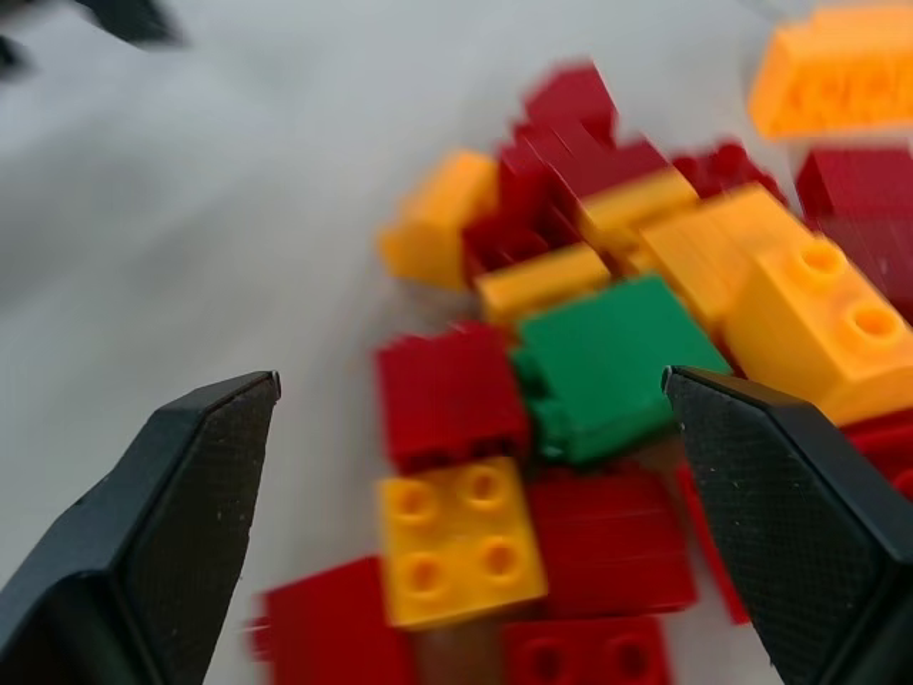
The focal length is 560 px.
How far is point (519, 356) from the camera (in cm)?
12.8
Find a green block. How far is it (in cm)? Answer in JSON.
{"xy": [591, 357], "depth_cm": 12.3}
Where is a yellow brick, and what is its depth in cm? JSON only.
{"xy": [461, 555], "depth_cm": 11.4}
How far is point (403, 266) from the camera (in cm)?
17.7
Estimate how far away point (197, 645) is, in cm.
6.7
